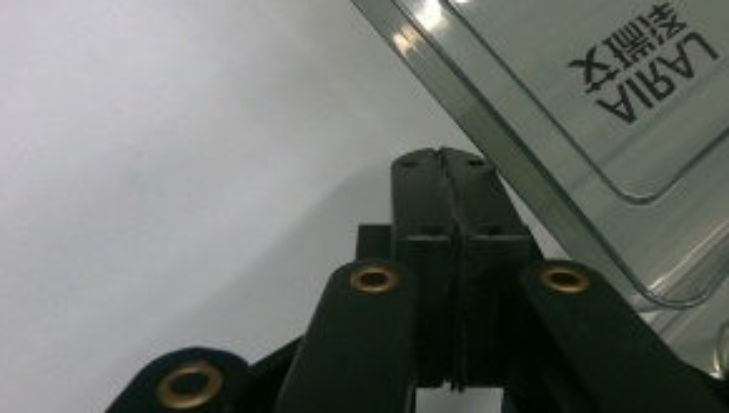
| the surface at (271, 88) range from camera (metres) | 0.12 |
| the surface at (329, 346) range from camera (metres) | 0.06 |
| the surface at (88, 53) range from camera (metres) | 0.12 |
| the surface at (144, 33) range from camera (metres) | 0.13 |
